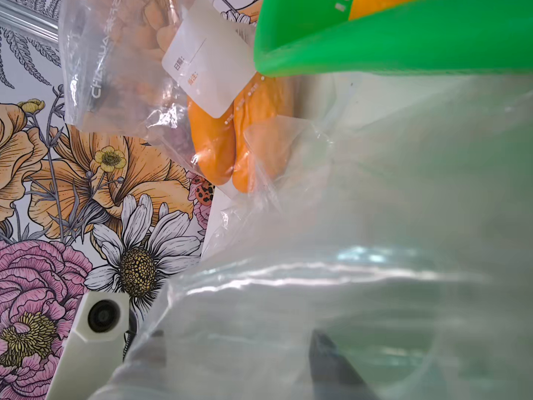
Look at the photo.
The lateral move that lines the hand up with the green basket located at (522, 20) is 70 millimeters right.
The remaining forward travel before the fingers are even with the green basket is 12 millimeters.
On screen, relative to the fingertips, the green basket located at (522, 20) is higher.
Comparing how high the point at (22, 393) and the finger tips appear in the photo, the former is lower.
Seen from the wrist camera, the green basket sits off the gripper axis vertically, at 97 millimeters up.
